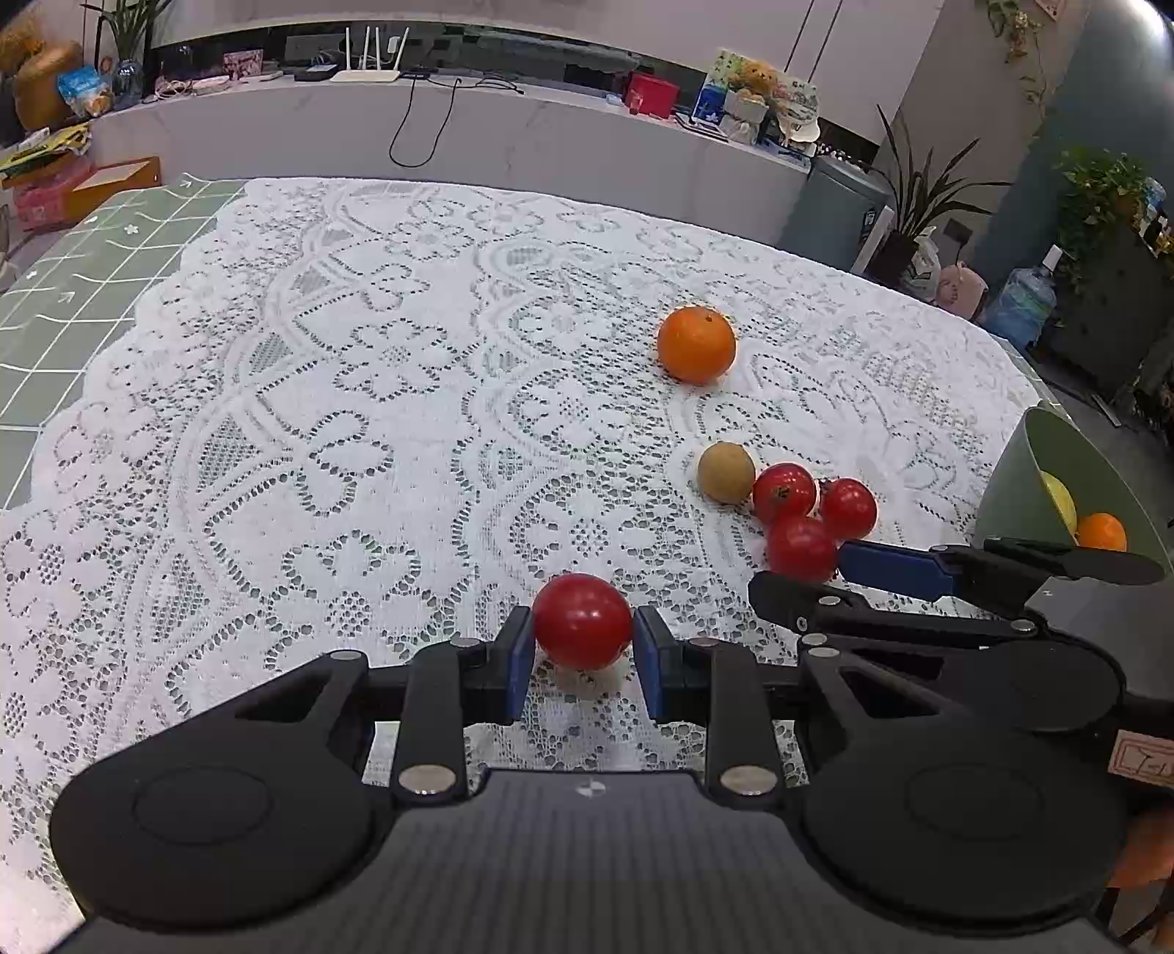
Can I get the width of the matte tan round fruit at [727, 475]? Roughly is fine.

3 cm

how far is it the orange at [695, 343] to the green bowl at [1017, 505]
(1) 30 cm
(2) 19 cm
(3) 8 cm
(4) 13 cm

(2) 19 cm

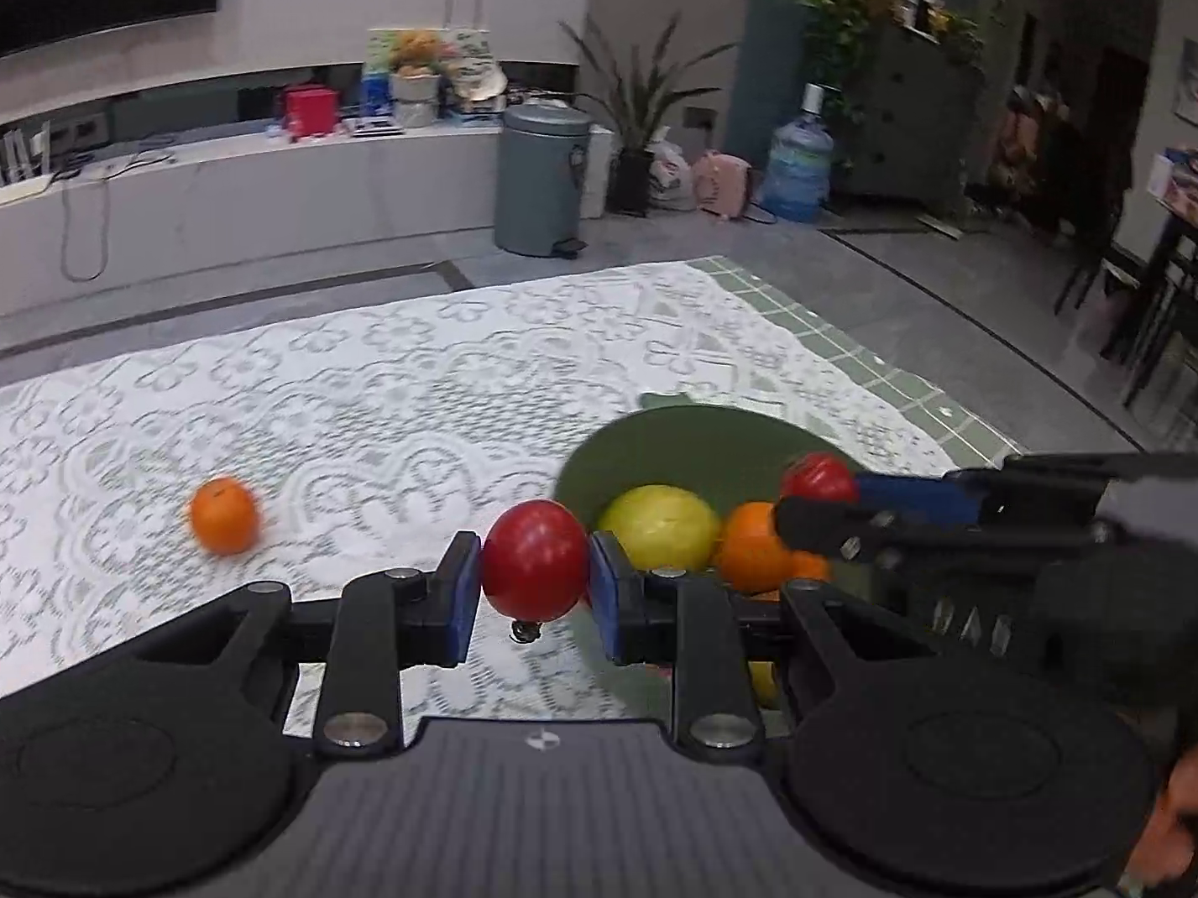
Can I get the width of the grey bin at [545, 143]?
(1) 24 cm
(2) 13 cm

(1) 24 cm

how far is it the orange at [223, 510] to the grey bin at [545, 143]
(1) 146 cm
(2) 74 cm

(1) 146 cm

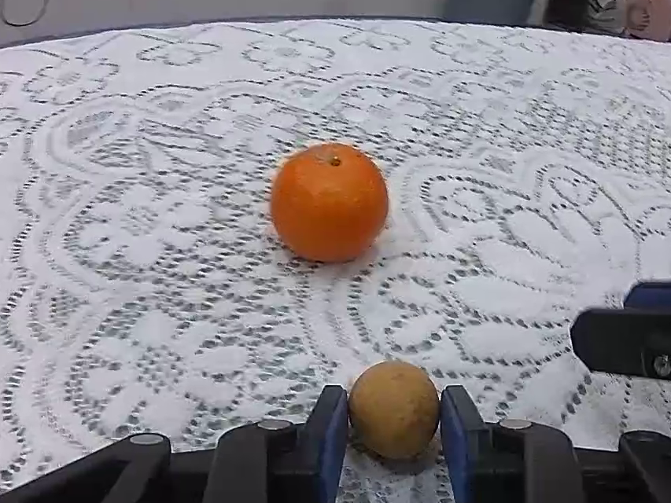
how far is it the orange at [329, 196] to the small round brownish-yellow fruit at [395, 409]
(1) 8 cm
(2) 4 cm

(1) 8 cm

